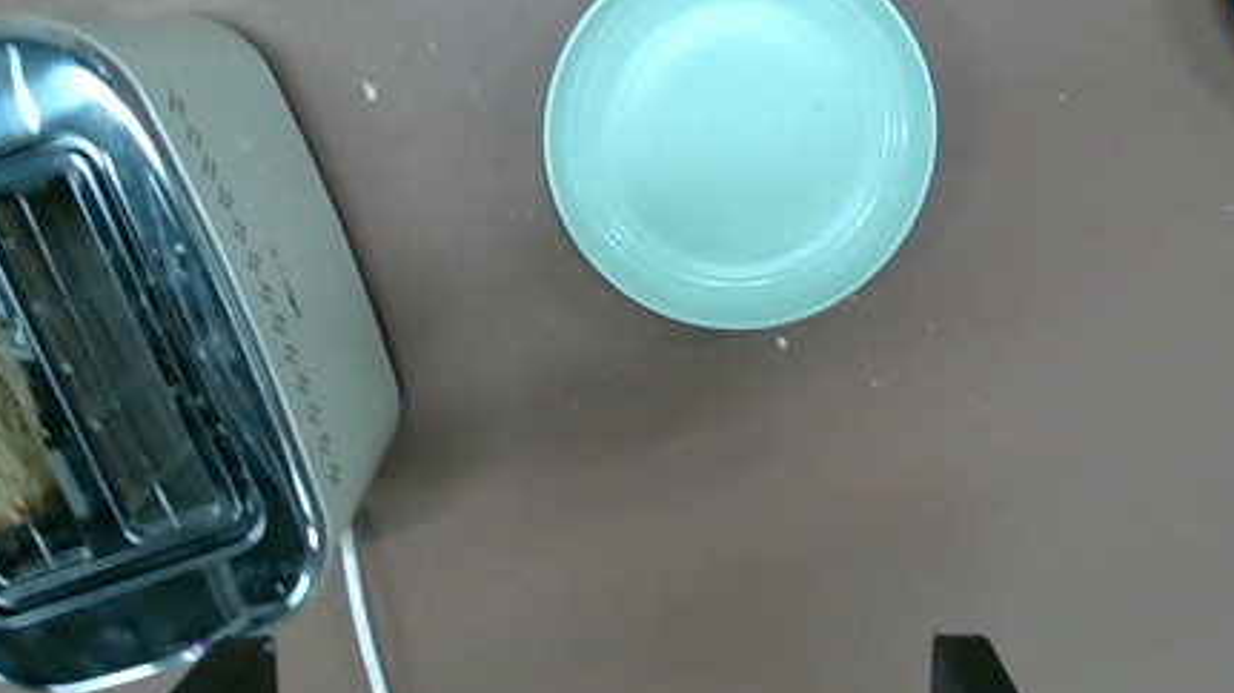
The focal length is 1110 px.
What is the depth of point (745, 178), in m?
0.582
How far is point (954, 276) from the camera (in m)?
0.607
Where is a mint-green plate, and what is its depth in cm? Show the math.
Pixel: (742, 110)
Edges: (545, 133), (934, 133)
Size in the image = 934 - 545 = 389 px
Actual size: about 19.8 cm
Distance from the camera = focal length * actual size / size in the image = 1110 * 19.8 / 389 = 56.5 cm
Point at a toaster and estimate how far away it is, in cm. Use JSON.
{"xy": [113, 176], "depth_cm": 38.7}
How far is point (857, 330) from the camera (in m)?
0.610
